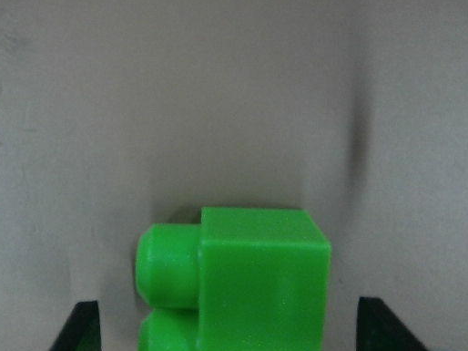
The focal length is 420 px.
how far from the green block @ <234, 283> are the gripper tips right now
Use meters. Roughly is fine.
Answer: 0.04m.
